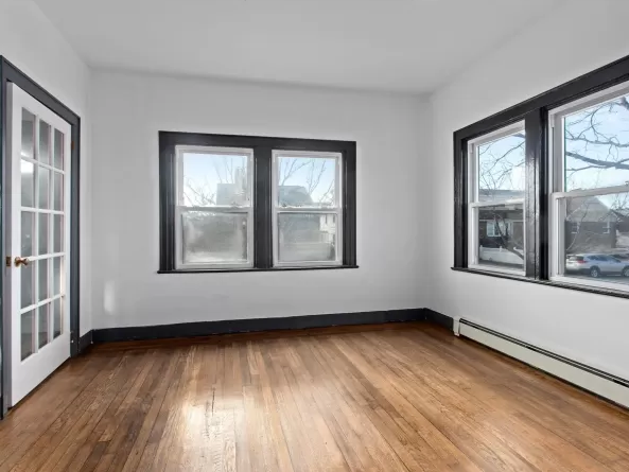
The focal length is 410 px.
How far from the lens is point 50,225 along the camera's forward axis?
3350 millimetres

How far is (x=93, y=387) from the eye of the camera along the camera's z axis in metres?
3.08

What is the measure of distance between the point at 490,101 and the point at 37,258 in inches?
163

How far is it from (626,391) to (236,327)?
351 cm

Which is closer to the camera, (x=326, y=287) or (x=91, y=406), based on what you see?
(x=91, y=406)

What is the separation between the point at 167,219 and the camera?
4.46 meters

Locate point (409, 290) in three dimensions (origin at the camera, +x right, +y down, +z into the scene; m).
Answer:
(1.21, 0.68, 5.12)

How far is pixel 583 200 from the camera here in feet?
9.96

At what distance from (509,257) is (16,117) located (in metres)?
4.16

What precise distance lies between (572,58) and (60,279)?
14.8 ft

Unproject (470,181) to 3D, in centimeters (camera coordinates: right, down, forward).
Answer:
(170, -59, 440)

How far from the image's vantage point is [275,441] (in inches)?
89.1

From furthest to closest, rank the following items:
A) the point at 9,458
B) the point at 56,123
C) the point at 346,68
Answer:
the point at 346,68 → the point at 56,123 → the point at 9,458

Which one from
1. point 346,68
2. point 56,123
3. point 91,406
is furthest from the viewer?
point 346,68

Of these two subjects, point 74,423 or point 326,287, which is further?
point 326,287

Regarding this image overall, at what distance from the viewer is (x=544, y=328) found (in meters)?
3.25

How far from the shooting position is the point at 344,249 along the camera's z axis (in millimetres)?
5007

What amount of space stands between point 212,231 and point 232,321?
1.04 meters

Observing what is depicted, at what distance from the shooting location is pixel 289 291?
4.75 metres

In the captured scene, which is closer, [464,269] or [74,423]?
[74,423]

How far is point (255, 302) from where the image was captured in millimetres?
4651

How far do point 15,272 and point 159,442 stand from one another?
1.53 metres

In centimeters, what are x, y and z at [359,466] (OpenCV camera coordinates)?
(22, 114, 202)
